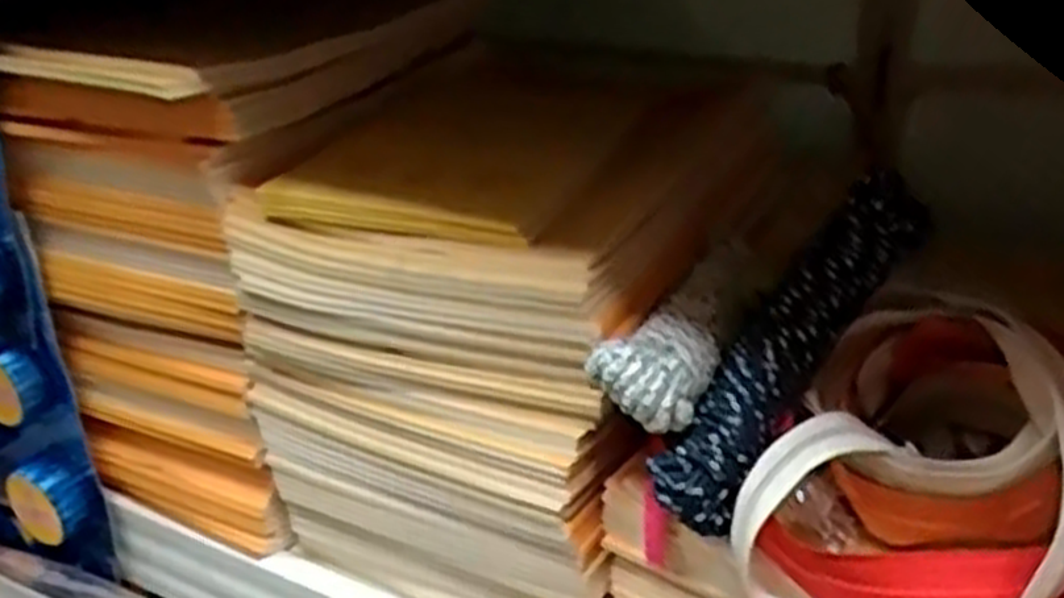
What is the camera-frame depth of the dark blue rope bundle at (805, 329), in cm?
40.3
